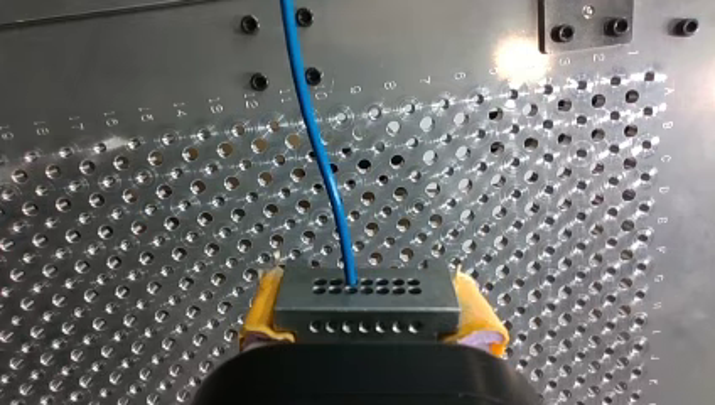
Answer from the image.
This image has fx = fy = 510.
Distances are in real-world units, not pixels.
1. How far are the spot at pixel (440, 48) and the spot at pixel (19, 122) from each other?
~0.242 metres
2. How far back from the lens is the spot at pixel (452, 73)?
The spot at pixel (452, 73) sits about 0.291 metres away.
3. the depth at the spot at pixel (149, 199)?
0.305 metres, roughly.
4. How far apart are the spot at pixel (631, 265) and the spot at pixel (591, 95) in real space, point to point?
~0.116 metres
5. Need depth of the spot at pixel (19, 122) from the camera.
It's about 0.288 metres away.
6. How far does the spot at pixel (631, 265) lie from the point of view of this shot?
I'd say 0.331 metres.
